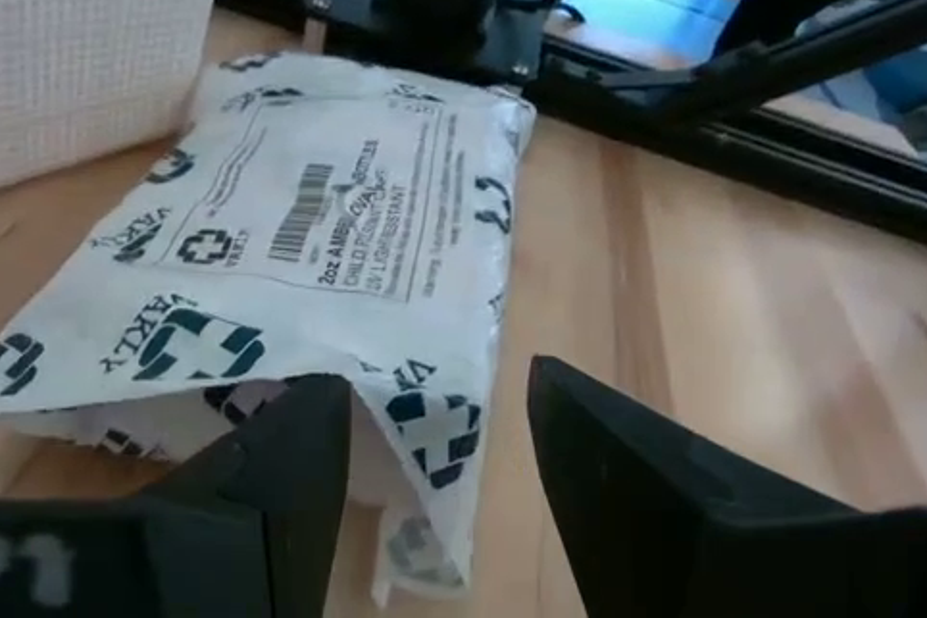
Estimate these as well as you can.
<question>Should the hand be moved left or right to match up with the white patterned pack near (297, 255)? Answer in JSON.</question>
<answer>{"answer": "left"}</answer>
<question>Vertically, in the tool's frame, how far is it from the tool tip's line to the white patterned pack near (297, 255) (millimetres)? Answer in JSON. Use signs: + is up.</question>
<answer>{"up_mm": 10}</answer>
<question>What's the along-axis gap between the gripper tips and the white patterned pack near (297, 255) (millimetres)? Answer in JSON.</question>
<answer>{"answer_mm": 44}</answer>
